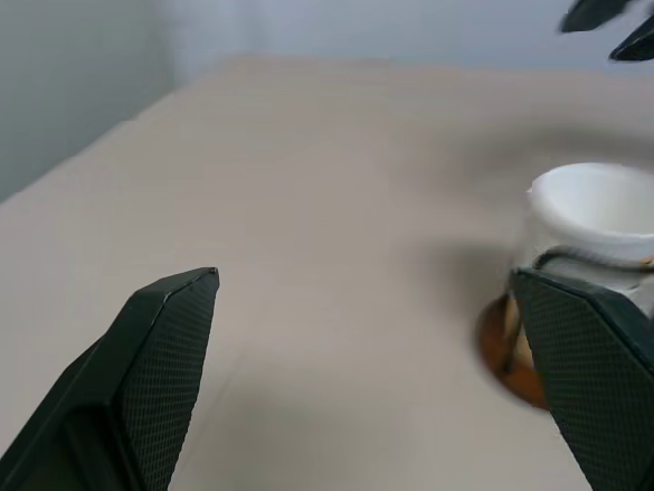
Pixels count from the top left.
(1) How far back from the lens is the surface at [338, 29] (mm)? Roughly is fine. Spell it out.
Solution: Eight hundred seventy-six millimetres
(2) When you look at this photo, can you tell me which of the two, the surface at [650, 242] or the surface at [636, 379], is positioned farther away from the camera that took it?
Solution: The surface at [650, 242]
(3) Looking at this photo, is the surface at [182, 343] or the surface at [271, 28] farther from where the picture was taken?
Solution: The surface at [271, 28]
